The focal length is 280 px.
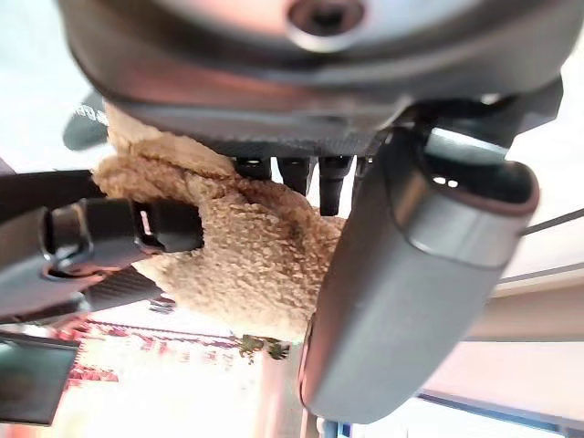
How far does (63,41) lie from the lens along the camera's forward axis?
34.3 cm

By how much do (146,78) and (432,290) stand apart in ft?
0.242

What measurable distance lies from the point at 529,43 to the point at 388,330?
0.218ft

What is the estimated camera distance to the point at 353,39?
0.049 meters

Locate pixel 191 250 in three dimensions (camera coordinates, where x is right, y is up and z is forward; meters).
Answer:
(-0.057, -0.010, 0.136)

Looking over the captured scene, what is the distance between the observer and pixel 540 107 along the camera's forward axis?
56 millimetres

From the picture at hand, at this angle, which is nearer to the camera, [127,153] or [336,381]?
[336,381]

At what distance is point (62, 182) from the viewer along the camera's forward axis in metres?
0.198

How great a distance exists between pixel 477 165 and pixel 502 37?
0.95 inches

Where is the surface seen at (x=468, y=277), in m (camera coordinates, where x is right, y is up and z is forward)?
(0.037, -0.011, 0.063)

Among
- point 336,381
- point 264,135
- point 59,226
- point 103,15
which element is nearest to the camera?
point 103,15

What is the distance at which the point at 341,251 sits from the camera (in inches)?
3.13

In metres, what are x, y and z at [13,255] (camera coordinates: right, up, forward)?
(-0.151, -0.013, 0.139)

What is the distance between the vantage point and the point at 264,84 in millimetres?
52

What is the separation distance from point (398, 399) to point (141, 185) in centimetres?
14.5

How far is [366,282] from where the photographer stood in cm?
7.0

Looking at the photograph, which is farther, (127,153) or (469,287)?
(127,153)

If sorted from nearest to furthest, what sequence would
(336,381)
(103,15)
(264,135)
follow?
(103,15), (264,135), (336,381)

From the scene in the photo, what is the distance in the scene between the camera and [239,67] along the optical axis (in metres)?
0.050

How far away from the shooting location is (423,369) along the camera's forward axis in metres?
0.082

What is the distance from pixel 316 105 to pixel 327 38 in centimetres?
1.1

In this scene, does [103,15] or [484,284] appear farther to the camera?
[484,284]

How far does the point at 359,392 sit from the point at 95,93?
0.552 metres
